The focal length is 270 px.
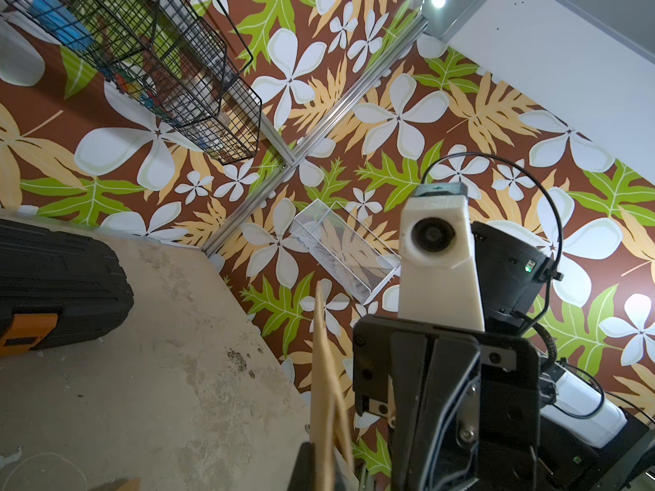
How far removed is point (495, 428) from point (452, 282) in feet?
0.26

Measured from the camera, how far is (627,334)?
2.000 ft

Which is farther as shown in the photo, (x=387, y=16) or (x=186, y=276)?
(x=387, y=16)

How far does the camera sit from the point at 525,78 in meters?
0.74

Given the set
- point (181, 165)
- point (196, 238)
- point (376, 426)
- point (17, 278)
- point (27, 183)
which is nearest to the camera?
point (17, 278)

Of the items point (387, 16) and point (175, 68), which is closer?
point (175, 68)

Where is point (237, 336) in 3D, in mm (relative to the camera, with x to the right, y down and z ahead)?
(-213, 201, 646)

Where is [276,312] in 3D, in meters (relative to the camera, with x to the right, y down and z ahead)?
(-0.150, 0.184, 0.809)

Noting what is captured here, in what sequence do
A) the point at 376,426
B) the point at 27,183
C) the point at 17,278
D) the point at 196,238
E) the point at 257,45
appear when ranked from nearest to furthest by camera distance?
the point at 17,278 → the point at 27,183 → the point at 257,45 → the point at 376,426 → the point at 196,238

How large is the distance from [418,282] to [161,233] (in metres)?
0.71

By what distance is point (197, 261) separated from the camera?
2.452 ft

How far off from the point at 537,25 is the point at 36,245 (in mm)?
1157

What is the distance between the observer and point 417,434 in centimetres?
11.3

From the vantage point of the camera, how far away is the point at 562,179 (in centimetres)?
67.4

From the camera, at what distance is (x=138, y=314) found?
45.9 cm

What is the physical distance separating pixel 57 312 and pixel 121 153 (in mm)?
306

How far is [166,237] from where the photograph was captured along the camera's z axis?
28.23 inches

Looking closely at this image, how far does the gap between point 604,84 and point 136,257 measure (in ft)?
3.80

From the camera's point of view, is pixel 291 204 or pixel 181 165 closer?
pixel 181 165

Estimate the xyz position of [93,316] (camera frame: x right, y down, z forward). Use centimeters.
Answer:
(-28.4, 8.1, 32.8)

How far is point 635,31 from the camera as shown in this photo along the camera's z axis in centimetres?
70.8

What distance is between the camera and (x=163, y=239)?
0.71 m

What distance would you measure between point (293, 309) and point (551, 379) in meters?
0.61
